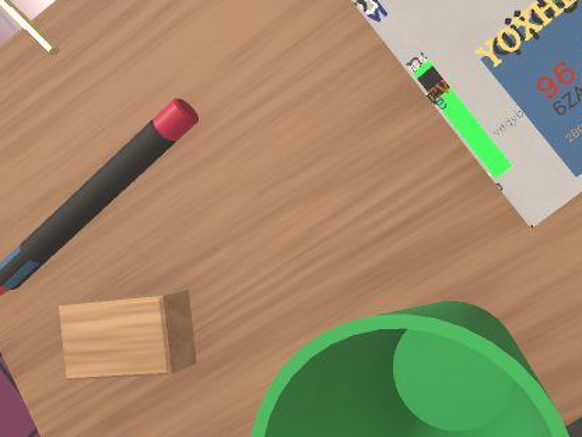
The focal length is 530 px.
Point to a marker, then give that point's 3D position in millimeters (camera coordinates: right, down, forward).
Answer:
(90, 199), at (-78, -7, 235)

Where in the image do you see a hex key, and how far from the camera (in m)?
(14, 13), 0.260 m

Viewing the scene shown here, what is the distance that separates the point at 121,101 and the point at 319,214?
100 mm

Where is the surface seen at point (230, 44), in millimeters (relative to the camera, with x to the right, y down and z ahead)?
(-22, -69, 222)

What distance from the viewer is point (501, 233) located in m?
0.179

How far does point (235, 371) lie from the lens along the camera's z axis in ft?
0.727

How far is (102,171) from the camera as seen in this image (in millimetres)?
232

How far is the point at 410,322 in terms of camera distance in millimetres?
106

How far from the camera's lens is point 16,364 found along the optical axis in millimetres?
266

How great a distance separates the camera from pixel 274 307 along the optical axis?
215mm

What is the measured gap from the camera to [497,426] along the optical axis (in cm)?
16.8

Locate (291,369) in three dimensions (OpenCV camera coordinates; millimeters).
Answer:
(1, 33, 117)

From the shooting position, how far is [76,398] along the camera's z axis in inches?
9.97

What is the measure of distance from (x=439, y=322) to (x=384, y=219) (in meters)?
0.095
